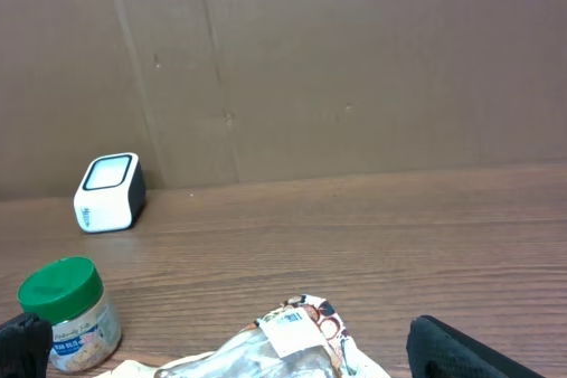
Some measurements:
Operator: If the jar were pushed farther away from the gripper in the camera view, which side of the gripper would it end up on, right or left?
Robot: Left.
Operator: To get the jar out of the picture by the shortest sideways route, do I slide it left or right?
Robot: Left.
